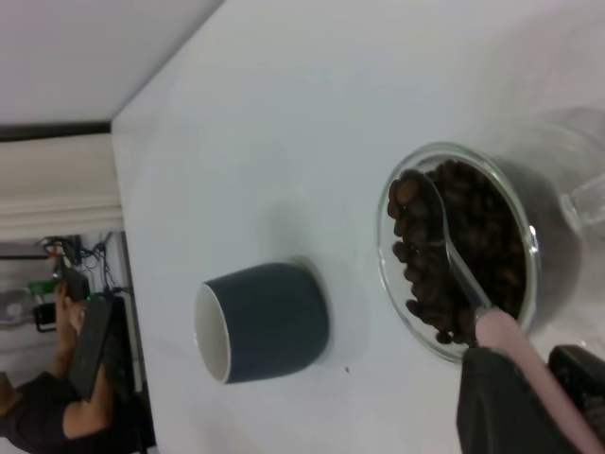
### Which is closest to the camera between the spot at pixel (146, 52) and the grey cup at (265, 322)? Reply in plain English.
The grey cup at (265, 322), I think.

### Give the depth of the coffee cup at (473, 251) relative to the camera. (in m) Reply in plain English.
Around 0.229 m.

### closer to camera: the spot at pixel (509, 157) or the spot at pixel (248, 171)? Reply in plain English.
The spot at pixel (509, 157).

